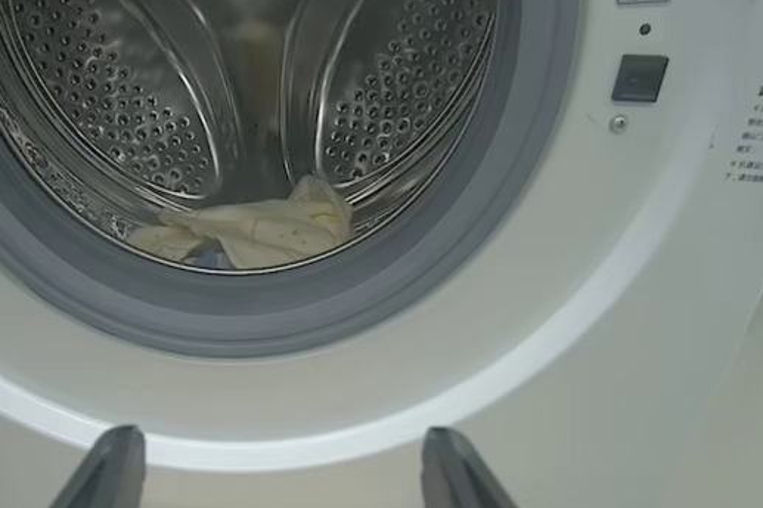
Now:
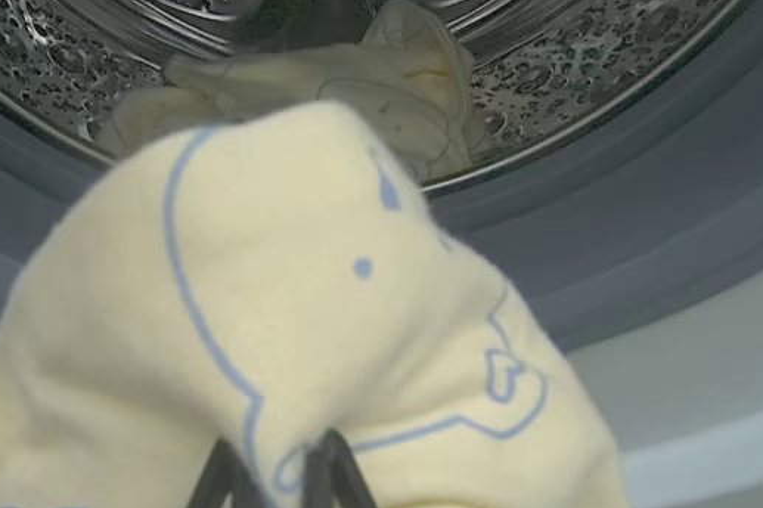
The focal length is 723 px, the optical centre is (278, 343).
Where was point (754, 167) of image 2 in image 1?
[466, 193]
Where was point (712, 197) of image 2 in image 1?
[452, 210]
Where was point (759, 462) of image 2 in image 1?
[533, 376]
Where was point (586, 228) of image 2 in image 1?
[406, 240]
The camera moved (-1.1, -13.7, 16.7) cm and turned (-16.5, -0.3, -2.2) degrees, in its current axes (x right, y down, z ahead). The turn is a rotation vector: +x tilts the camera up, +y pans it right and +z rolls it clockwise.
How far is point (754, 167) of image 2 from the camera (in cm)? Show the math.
Match in image 1: (466, 193)
Lens distortion: too large to triangulate
Estimated depth ≈ 17.4 cm
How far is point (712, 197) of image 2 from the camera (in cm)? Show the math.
Match in image 1: (452, 210)
Lens distortion: small
Without the rotation = (452, 210) rotated by (16.5, 0.3, 2.2) degrees = (484, -16)
Disparity in x = 484 − 712 = -228 px
Pixels from centre = 484 − 278 = 206 px
Depth = (focal length × move right − pixels from centre × move ahead) / disparity = (723 × (-1.1) − 206 × 16.7) / (-228) = (-795.3 − 3440.2) / (-228) = -4235.5 / (-228) = 18.6 cm
